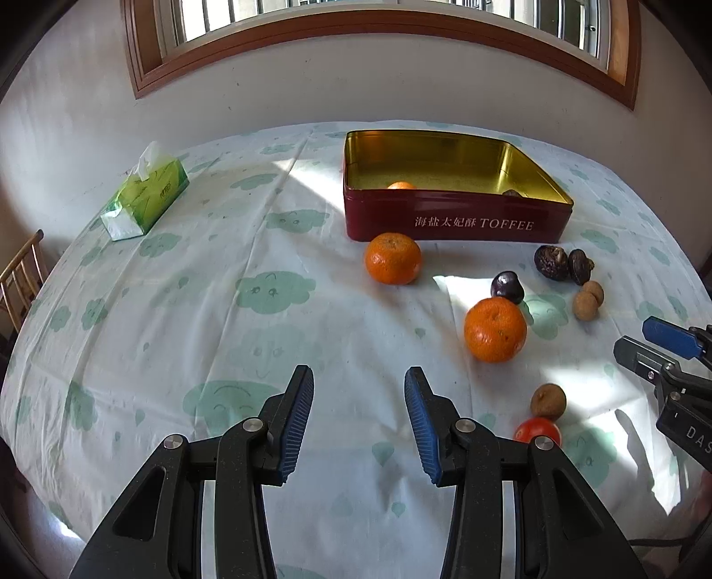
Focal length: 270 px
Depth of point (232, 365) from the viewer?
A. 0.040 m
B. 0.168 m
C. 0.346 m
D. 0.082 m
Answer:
B.
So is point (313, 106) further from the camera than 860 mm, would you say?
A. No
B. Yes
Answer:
A.
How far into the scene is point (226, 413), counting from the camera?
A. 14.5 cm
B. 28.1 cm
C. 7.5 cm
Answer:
A.
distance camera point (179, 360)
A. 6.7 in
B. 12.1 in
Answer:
A.
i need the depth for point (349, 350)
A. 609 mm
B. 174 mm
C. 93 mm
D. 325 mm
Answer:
B.
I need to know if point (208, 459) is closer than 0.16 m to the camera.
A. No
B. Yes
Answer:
B.
